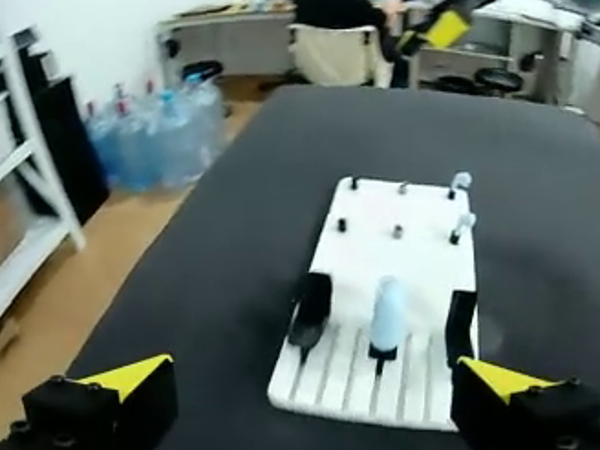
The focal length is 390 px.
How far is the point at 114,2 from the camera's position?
75.16 inches

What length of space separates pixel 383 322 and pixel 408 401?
0.064 m

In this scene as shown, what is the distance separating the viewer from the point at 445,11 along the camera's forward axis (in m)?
0.329

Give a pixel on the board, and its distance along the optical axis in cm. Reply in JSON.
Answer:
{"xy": [414, 258], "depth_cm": 36.6}

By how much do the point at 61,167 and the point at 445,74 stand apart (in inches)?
92.23

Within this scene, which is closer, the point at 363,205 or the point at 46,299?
the point at 363,205

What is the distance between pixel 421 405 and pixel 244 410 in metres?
0.131

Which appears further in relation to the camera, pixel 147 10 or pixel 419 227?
pixel 147 10

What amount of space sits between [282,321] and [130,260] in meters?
1.390

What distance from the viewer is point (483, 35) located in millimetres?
2173

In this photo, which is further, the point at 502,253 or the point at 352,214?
the point at 352,214

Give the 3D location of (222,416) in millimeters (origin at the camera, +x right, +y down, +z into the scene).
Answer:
(-59, 143, 260)

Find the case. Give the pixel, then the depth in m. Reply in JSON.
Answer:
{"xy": [388, 315], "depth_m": 0.258}

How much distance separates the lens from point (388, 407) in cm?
25.0

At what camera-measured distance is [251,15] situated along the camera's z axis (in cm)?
209.2

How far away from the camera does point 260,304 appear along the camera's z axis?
0.347 m

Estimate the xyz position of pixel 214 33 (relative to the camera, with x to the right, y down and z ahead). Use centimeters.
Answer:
(-67.6, -149.5, 270.9)

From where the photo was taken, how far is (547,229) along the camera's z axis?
38.9 cm

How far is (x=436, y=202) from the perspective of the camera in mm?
435
